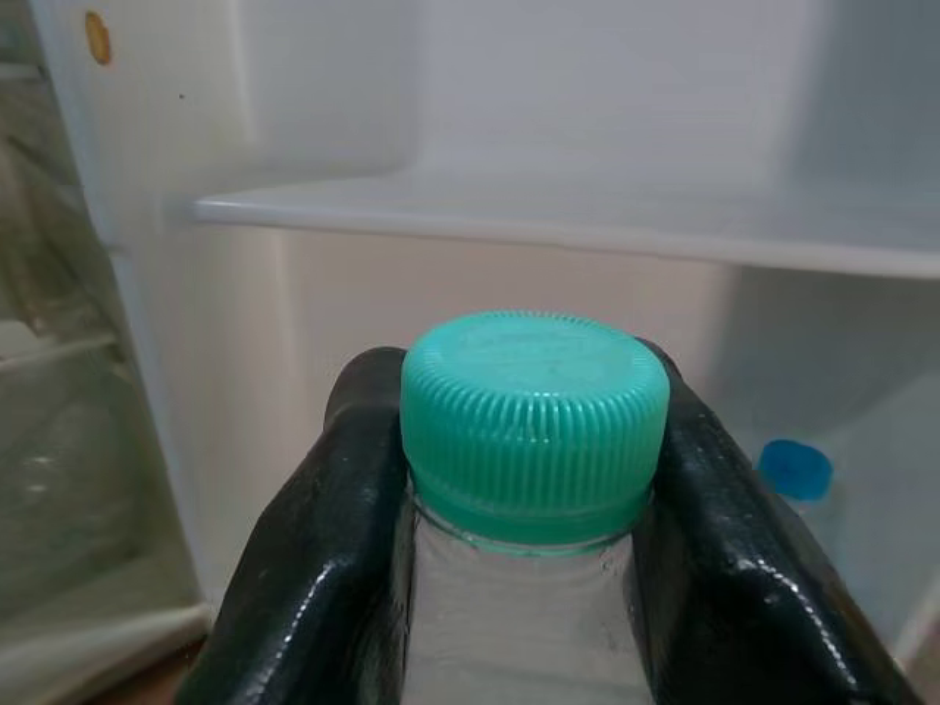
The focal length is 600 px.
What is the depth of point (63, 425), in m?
0.439
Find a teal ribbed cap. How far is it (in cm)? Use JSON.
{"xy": [533, 411], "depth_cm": 5.9}
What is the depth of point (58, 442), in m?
0.441
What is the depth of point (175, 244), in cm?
23.1
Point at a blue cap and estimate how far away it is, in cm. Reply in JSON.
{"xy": [795, 469], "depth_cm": 26.2}
